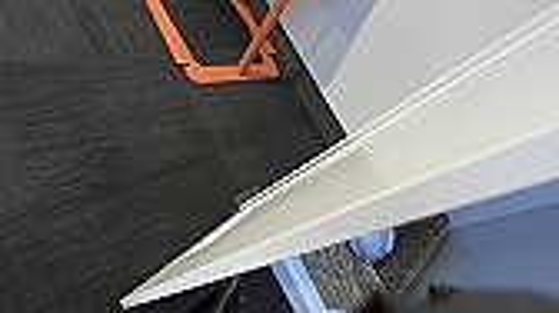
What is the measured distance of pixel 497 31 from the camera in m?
0.789

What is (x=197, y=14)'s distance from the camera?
3.495ft

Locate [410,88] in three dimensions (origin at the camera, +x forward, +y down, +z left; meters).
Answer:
(0.969, -0.249, -0.440)

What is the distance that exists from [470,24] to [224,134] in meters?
0.766

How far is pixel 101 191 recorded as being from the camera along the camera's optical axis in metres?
0.667

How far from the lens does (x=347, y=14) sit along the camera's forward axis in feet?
3.329

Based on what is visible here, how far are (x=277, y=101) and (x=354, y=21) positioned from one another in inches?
15.07

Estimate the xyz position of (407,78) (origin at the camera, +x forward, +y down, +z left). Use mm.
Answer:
(963, -280, -427)

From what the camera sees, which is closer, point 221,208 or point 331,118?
point 221,208

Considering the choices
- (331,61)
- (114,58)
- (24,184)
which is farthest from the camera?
(331,61)

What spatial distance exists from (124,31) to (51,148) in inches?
16.05

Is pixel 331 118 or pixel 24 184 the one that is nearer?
pixel 24 184

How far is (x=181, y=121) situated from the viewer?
33.67 inches

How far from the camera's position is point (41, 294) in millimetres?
548

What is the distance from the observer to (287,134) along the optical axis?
1116mm

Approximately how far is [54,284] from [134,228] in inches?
6.83

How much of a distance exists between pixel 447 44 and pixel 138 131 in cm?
90.1

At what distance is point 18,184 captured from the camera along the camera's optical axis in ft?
1.896

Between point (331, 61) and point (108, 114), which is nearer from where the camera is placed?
point (108, 114)

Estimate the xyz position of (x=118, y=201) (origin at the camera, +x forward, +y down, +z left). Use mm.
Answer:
(682, 84, 360)

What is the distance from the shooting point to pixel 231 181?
884mm

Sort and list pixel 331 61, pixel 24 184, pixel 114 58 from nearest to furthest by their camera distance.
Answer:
pixel 24 184, pixel 114 58, pixel 331 61

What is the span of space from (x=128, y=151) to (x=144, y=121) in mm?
99
